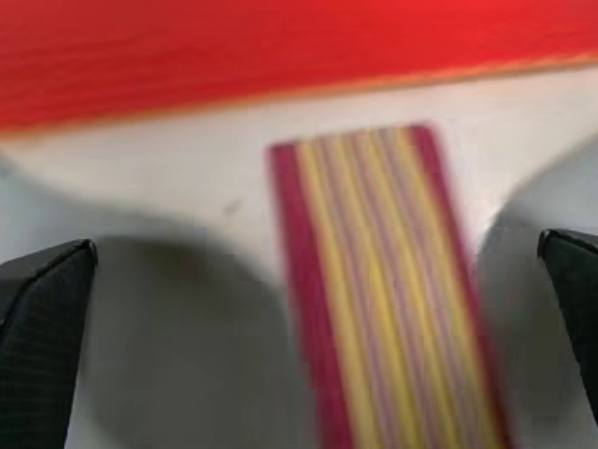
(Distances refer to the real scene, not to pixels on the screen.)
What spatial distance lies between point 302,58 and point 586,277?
5.2 centimetres

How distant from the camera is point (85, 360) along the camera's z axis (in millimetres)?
101

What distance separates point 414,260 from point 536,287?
3.1 cm

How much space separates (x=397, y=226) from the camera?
0.302 ft

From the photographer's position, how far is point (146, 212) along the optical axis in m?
0.10

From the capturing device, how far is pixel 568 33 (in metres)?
0.12

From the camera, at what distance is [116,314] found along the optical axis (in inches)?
4.08

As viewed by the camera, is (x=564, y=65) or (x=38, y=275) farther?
(x=564, y=65)

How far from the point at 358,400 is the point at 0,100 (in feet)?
0.22

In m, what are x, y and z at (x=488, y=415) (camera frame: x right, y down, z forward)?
(0.025, 0.025, 0.091)

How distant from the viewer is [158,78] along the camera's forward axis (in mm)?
102

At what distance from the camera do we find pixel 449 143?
10.2 cm

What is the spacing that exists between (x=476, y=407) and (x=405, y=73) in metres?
0.05

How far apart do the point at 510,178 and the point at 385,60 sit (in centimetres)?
2.7

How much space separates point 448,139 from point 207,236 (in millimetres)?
41

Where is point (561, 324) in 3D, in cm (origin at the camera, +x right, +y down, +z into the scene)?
(4.2, 1.6, 11.0)

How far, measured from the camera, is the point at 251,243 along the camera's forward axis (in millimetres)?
93

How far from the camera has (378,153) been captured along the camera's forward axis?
0.316 feet

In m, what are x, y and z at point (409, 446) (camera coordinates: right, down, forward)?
(0.013, 0.027, 0.085)
